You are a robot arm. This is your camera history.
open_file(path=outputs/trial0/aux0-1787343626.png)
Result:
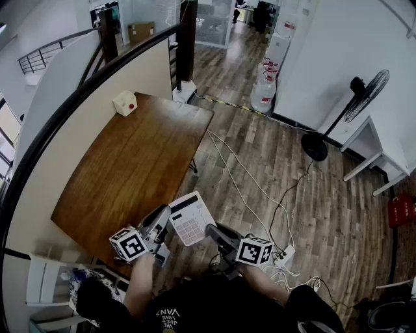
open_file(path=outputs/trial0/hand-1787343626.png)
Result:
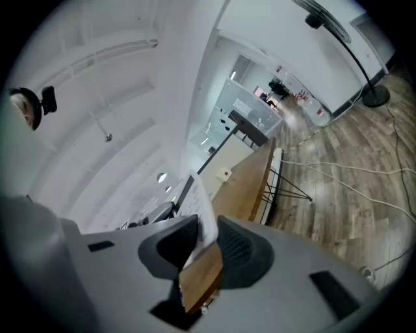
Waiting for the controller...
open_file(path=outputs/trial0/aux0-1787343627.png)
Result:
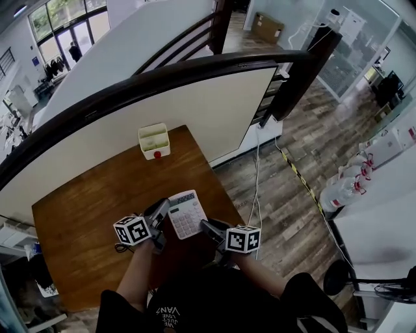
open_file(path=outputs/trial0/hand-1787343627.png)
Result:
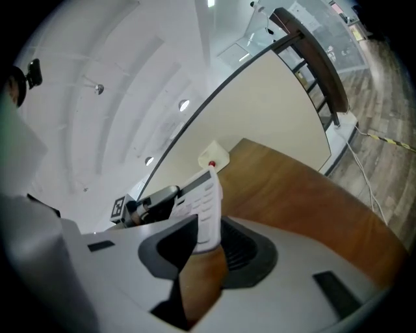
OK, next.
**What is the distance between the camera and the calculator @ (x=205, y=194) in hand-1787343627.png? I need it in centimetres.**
about 15 cm

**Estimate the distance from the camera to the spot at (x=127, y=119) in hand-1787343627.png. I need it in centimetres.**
about 267 cm

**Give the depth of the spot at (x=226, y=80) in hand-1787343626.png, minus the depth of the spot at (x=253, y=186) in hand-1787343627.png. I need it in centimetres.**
244 cm

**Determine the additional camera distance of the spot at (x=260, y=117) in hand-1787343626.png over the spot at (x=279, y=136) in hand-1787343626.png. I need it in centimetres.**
about 87 cm

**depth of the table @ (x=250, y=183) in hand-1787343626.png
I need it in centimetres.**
about 49 cm

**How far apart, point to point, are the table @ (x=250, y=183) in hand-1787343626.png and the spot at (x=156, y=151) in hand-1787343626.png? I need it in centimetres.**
about 429 cm

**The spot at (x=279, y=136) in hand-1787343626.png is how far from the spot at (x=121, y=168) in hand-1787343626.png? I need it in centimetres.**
about 513 cm

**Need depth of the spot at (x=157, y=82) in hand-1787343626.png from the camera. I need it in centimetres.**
about 187 cm

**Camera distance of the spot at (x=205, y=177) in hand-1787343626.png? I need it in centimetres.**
about 97 cm

